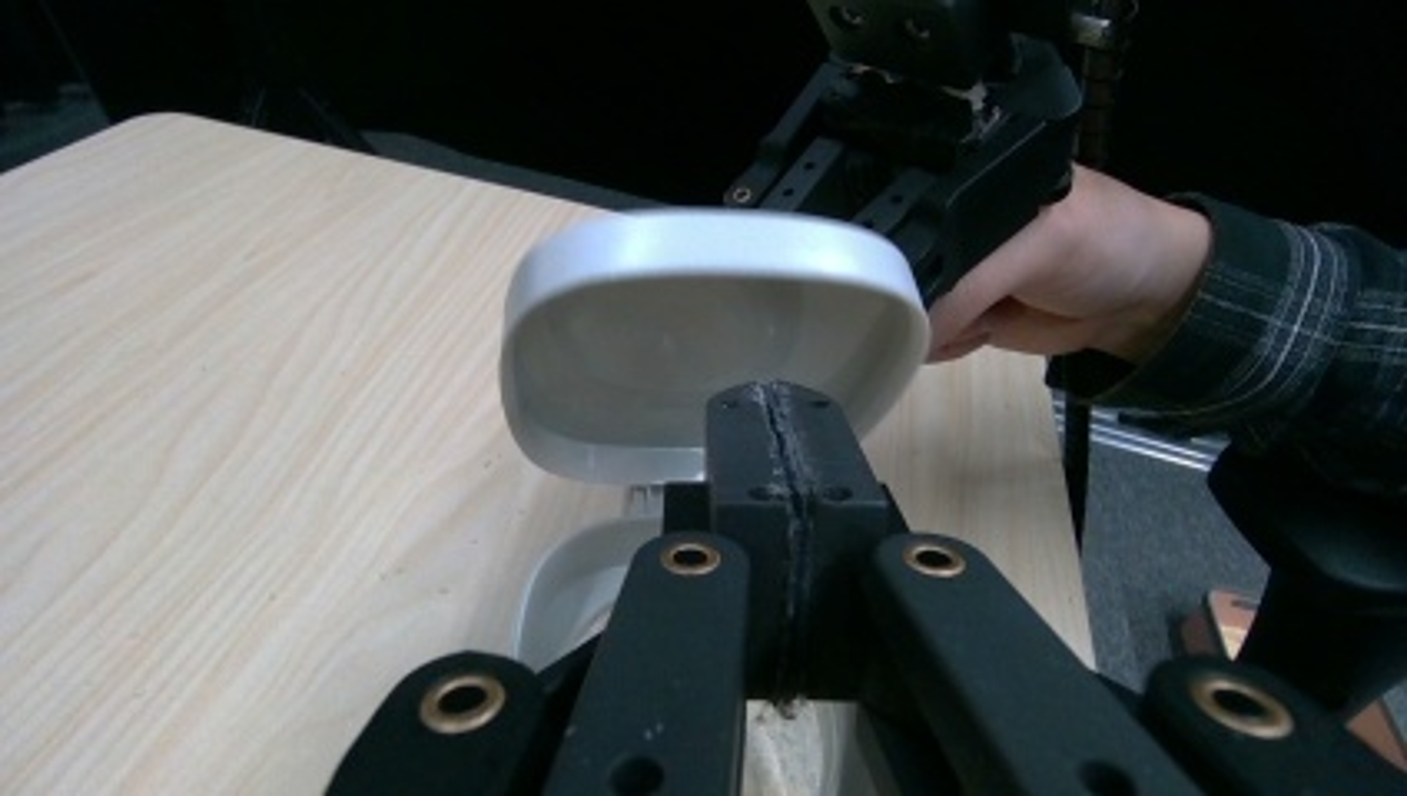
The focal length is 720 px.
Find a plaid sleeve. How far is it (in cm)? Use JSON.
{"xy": [1275, 369], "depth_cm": 24.1}
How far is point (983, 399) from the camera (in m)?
0.367
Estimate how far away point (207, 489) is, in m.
0.274
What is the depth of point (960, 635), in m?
0.061
